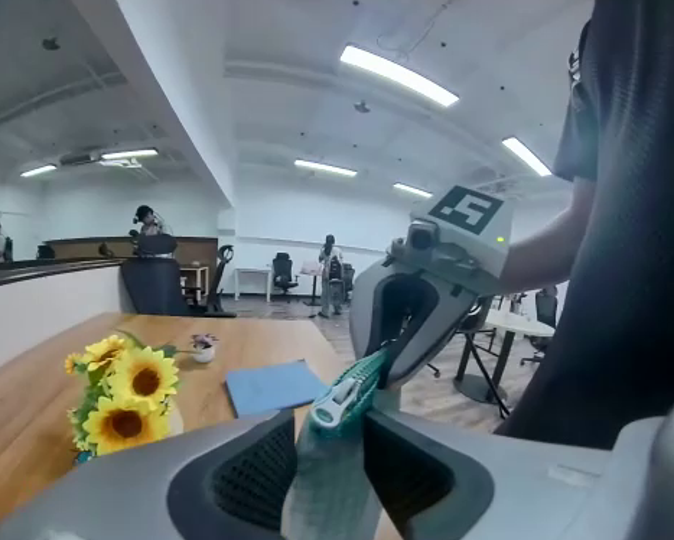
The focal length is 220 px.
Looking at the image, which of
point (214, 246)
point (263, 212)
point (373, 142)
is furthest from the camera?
point (263, 212)

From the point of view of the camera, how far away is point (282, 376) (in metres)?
0.47

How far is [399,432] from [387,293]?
120 millimetres

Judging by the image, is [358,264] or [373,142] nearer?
[373,142]

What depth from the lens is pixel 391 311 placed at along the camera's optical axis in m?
0.18

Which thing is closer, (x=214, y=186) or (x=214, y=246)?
(x=214, y=186)

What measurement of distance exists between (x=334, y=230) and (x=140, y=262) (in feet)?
15.53

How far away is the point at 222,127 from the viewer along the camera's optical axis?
2.88 meters

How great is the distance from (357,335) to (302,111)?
4.02 meters

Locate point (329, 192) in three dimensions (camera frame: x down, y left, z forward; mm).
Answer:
(-1951, 176, 5428)

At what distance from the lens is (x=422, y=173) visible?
482.5 cm

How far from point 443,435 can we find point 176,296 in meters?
1.67

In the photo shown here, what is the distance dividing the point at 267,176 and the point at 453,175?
4.31m

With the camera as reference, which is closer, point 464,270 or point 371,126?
point 464,270

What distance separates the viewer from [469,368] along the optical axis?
2.22m

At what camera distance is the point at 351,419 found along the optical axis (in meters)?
0.08

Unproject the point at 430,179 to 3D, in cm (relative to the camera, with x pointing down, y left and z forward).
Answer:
(-224.0, -226.2, 501.1)

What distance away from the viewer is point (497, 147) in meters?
3.21

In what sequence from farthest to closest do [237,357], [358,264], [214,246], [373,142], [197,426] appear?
[358,264] → [214,246] → [373,142] → [237,357] → [197,426]

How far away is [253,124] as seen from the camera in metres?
3.47

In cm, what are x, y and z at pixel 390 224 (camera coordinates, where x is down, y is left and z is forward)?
(-126.4, -145.6, 592.1)

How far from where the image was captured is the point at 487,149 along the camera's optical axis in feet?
10.96

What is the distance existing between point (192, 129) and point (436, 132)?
350.3 cm
